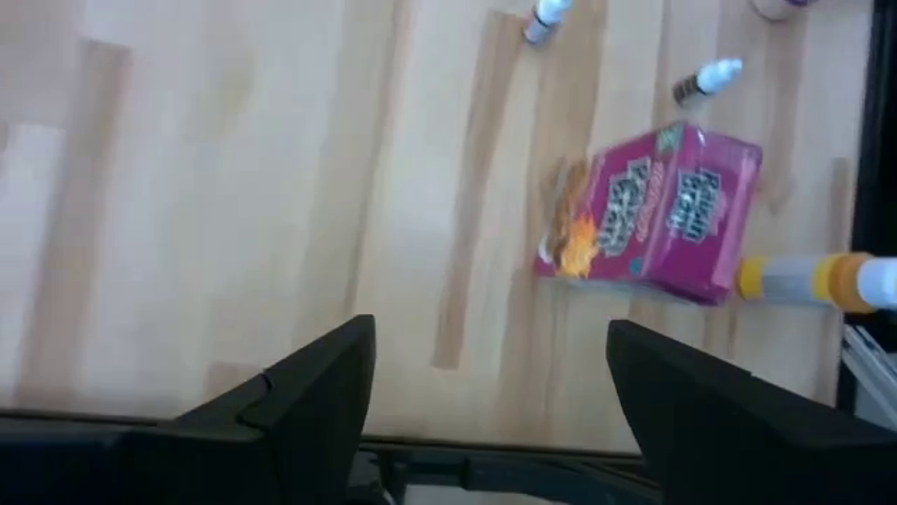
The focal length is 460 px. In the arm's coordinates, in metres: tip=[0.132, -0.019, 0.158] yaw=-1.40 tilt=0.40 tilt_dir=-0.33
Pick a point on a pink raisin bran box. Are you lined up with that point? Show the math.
Pink raisin bran box: at (649, 212)
Spot straight below the gripper: (416, 289)
Offset right in the image ~ 0.086 m
Offset up in the image ~ 0.037 m
Image right, in the arm's axes = (cos(yaw), sin(yaw)) = (cos(-1.40), sin(-1.40)) = (0.170, -0.985)
Image up, in the arm's axes = (-sin(yaw), cos(yaw)) = (0.985, 0.170)
Move = offset right * image right + offset up * image up = 0.086 * (0.170, -0.985) + 0.037 * (0.985, 0.170) = (0.051, -0.078) m
New position = tip + move = (0.132, -0.019) + (0.051, -0.078) = (0.183, -0.097) m
Length of the move = sqrt(0.051**2 + (-0.078)**2) = 0.093 m
Lined up (within 0.02 m)? 0.093 >= 0.02, so no
